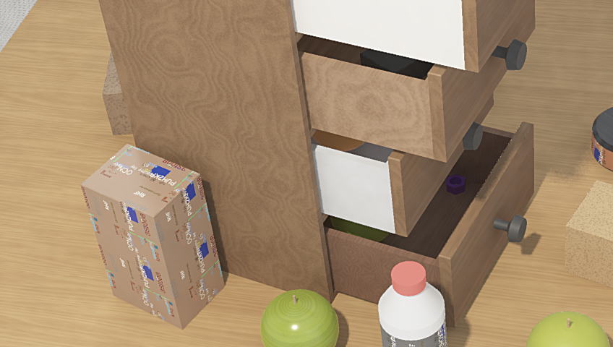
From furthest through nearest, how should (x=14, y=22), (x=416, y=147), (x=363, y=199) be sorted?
(x=14, y=22) > (x=363, y=199) > (x=416, y=147)

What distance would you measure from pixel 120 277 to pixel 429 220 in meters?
0.321

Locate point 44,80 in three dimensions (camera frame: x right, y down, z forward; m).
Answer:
(-0.323, -0.115, 1.713)

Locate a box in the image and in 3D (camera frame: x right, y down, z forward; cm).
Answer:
(154, 234), at (-14.1, 5.7, 129.1)

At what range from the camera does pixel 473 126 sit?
1286 millimetres

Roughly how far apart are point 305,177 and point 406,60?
0.140 m

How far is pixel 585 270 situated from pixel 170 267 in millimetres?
403

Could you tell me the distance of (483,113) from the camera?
1379 mm

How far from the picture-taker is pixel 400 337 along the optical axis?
122.7 cm

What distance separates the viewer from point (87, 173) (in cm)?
157.1

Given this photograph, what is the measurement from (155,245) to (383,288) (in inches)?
8.82

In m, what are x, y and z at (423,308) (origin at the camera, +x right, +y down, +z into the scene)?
(0.103, 0.118, 1.215)

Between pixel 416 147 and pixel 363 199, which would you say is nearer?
pixel 416 147

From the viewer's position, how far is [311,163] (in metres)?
1.257

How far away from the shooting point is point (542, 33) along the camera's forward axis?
166.9 cm

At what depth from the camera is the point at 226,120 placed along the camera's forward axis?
4.170 ft

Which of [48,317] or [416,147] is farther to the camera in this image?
[48,317]

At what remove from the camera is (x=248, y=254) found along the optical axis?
1389 millimetres
